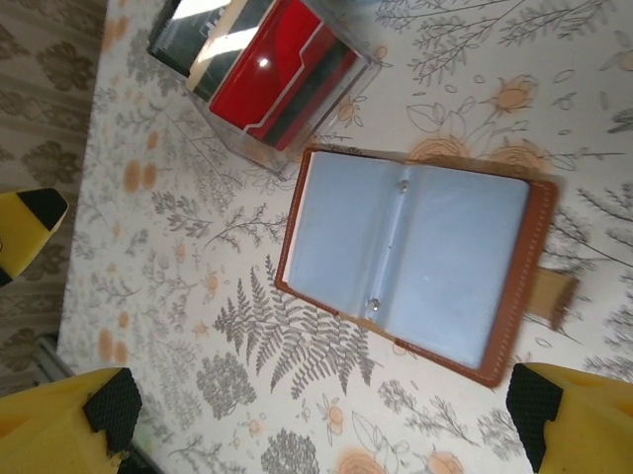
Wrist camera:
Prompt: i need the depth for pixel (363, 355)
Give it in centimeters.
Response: 24.0 centimeters

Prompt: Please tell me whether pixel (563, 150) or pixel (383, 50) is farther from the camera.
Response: pixel (383, 50)

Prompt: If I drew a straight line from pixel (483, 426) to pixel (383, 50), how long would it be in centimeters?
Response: 22.5 centimeters

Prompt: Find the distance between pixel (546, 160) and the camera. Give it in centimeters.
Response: 18.5 centimeters

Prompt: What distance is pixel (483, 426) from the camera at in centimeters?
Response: 19.5 centimeters

